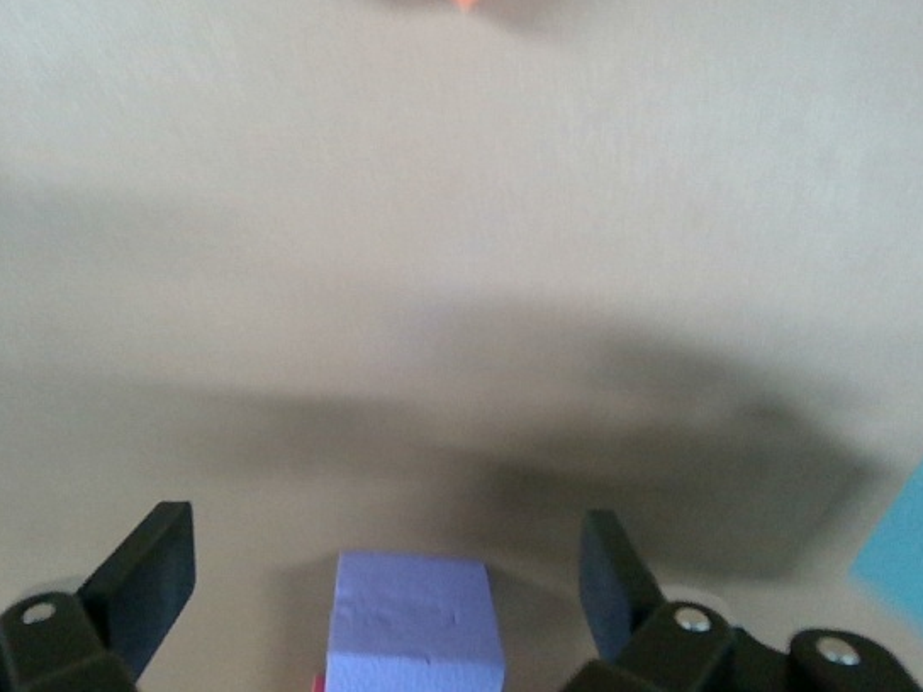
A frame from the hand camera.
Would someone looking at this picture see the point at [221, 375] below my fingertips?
No.

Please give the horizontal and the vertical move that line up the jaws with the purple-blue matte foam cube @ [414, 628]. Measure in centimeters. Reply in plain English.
Lining the jaws up with the purple-blue matte foam cube @ [414, 628] requires a translation of 0.5 cm right and 5.9 cm down.

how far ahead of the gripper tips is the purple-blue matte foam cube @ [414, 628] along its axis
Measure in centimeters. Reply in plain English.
The forward offset of the purple-blue matte foam cube @ [414, 628] from the gripper's fingertips along the tool axis is 5.7 cm.

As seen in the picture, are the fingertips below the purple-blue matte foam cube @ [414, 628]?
No.

